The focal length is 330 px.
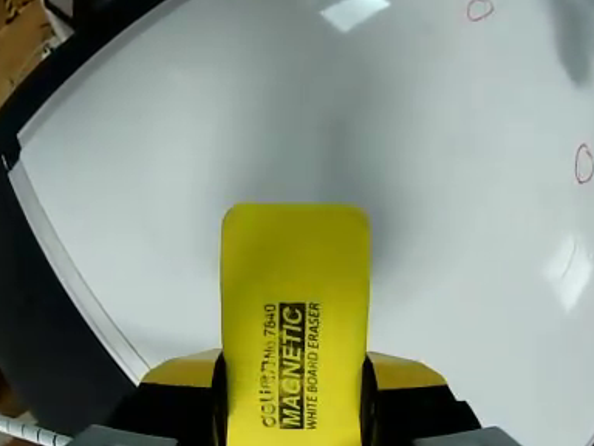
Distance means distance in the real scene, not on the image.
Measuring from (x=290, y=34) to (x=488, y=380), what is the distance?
0.273 metres

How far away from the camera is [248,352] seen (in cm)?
9.3

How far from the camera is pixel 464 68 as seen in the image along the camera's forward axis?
0.641ft

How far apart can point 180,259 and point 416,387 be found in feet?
0.476

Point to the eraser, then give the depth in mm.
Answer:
(293, 363), 92 mm

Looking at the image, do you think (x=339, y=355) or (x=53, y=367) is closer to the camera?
(x=339, y=355)

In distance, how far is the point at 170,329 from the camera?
176 mm

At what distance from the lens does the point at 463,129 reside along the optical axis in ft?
0.628

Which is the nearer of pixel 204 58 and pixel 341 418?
pixel 341 418

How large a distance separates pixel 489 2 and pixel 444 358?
0.962 ft

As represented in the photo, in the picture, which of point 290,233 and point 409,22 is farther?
point 409,22

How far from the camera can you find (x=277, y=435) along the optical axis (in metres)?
0.088

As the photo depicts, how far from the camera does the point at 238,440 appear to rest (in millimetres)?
88

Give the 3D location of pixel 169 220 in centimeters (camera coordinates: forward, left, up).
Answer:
(18.1, 7.5, 0.1)

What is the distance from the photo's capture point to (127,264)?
0.584ft

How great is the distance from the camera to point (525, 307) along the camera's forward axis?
0.606 ft

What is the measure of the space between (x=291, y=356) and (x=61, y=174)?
0.646ft

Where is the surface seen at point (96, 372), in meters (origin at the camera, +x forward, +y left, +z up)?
(0.173, 0.135, -0.102)
